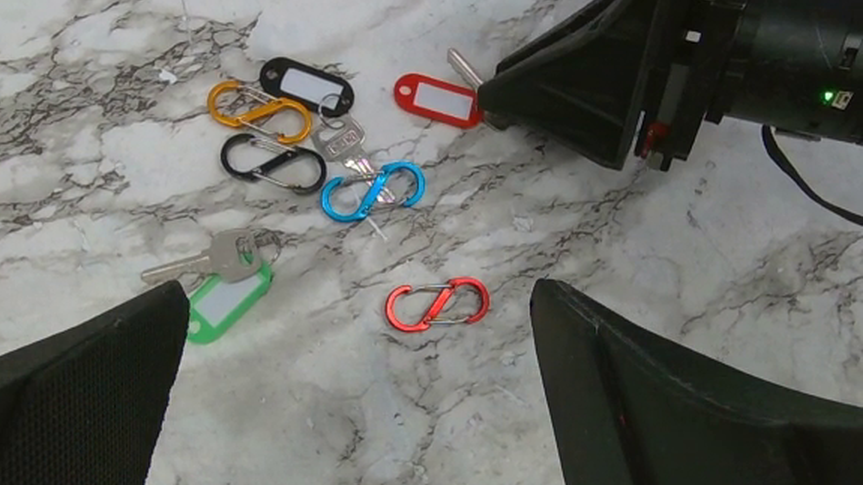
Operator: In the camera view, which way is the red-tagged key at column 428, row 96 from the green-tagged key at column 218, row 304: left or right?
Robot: Right.
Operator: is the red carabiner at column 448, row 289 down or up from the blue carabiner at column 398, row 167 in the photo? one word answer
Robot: Down.
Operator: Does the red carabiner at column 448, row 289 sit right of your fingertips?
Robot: Yep.
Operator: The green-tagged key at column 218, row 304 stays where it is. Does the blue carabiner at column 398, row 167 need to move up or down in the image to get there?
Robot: Down.
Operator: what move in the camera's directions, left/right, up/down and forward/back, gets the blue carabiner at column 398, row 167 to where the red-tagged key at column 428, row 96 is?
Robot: Right 1.6 cm / up 3.9 cm / forward 2.0 cm.
